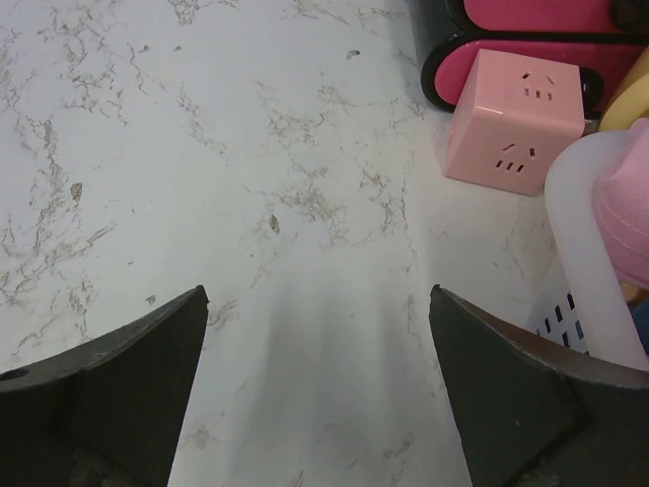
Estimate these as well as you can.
**Question:** After a forward step of 60 millimeters, would the gripper's fingertips sit short of the pink cube socket at (519,112)? Answer yes or no.
**Answer:** yes

**Question:** If the robot picked up the pink cube socket at (519,112), which way would it have to carry it in the image to reach the pink cloth at (621,190), down or up?
**Answer:** down

**Question:** Would a robot that picked up the pink cube socket at (519,112) and carried it to the pink cloth at (621,190) need to move it farther from the camera or closer to the camera?
**Answer:** closer

**Question:** Which lateral direction in the image, right or left, should the pink cloth at (621,190) be shifted to align with the gripper?
**Answer:** left

**Question:** The gripper should back off from the pink cube socket at (519,112); which way should it move sideways?
**Answer:** left

